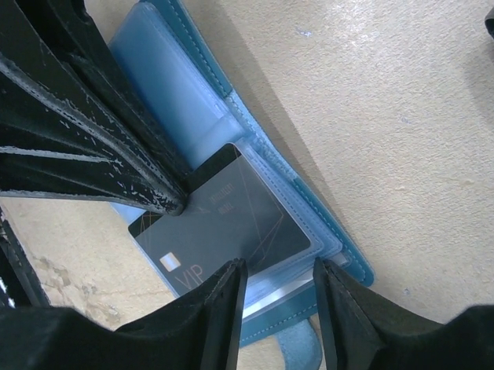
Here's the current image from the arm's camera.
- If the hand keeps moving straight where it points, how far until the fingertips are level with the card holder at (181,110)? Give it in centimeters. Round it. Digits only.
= 5
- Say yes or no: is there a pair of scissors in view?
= No, there are no scissors.
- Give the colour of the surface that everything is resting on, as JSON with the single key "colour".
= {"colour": "beige"}
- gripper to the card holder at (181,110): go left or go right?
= left
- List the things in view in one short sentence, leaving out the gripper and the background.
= There is a blue card holder with a black and grey VIP card in its clear sleeve, and parts of black objects at the photo's edges.
